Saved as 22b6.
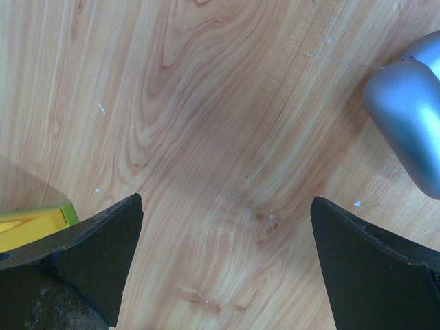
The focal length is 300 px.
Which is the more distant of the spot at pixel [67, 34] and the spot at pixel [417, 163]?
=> the spot at pixel [67, 34]
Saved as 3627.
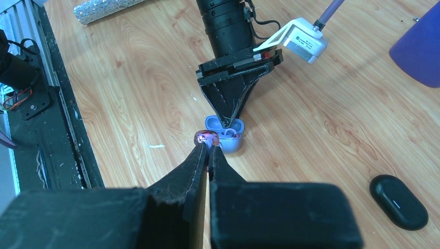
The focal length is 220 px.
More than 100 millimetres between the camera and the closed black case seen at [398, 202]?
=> yes
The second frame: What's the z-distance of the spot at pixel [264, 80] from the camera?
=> around 378 millimetres
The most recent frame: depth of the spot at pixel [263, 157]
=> around 336 millimetres
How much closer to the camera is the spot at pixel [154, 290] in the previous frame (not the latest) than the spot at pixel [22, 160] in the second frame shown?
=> 191 millimetres
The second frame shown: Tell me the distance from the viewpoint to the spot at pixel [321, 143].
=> around 324 millimetres
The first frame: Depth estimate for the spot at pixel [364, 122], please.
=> around 151 millimetres
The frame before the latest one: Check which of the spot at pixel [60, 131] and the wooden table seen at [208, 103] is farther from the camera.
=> the spot at pixel [60, 131]
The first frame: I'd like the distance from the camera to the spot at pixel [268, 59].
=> around 159 millimetres
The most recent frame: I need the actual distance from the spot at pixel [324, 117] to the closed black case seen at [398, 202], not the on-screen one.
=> around 137 millimetres
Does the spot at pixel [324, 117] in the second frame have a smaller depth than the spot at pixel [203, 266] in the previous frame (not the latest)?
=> no
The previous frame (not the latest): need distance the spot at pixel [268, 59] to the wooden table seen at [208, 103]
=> around 43 millimetres
